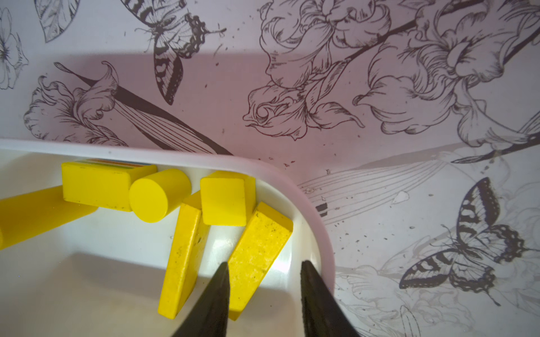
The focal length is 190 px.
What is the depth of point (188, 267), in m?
0.14
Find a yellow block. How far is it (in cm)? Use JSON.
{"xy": [269, 228], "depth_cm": 13.3}
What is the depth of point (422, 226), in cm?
13.6
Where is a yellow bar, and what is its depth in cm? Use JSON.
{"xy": [192, 229], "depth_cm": 13.1}
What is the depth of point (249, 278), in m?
0.14
